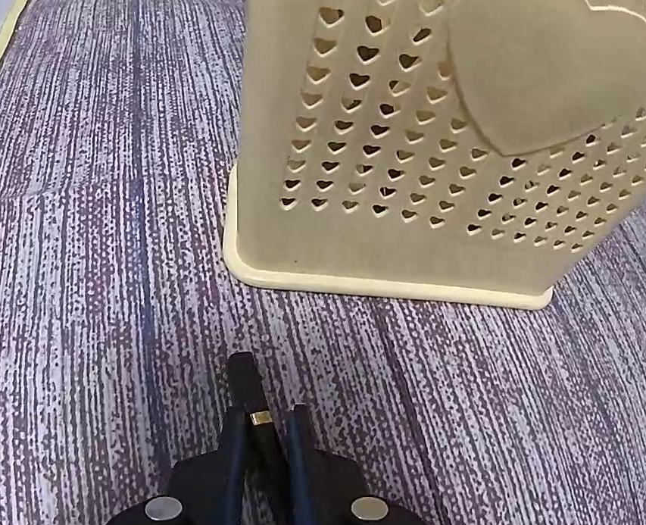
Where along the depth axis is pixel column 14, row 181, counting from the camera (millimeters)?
158 millimeters
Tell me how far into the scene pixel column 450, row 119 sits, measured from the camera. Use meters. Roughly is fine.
0.10 meters
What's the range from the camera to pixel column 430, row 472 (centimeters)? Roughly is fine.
13 centimeters
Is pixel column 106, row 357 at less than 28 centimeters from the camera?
yep
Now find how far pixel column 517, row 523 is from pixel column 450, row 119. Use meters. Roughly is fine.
0.12 meters
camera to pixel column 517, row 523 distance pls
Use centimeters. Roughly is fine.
12 centimeters
